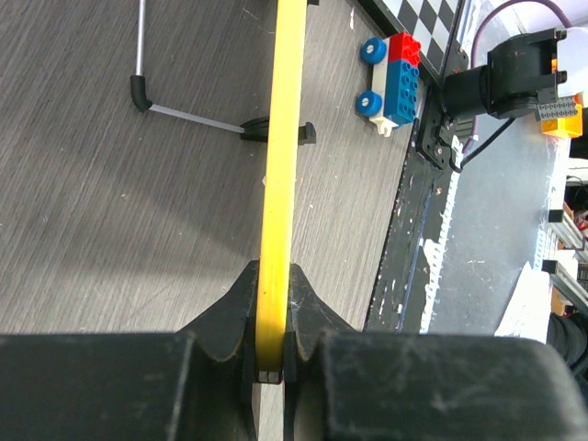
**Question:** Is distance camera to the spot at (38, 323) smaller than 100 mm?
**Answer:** No

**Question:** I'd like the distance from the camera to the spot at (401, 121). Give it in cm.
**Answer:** It's about 45.6 cm away.

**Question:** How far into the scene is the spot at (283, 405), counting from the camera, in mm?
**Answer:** Approximately 56 mm.

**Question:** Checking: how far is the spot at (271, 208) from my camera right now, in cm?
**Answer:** I'd say 9.1 cm.

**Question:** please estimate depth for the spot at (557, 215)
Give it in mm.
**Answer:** 870 mm from the camera.

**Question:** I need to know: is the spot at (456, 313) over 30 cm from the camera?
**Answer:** Yes

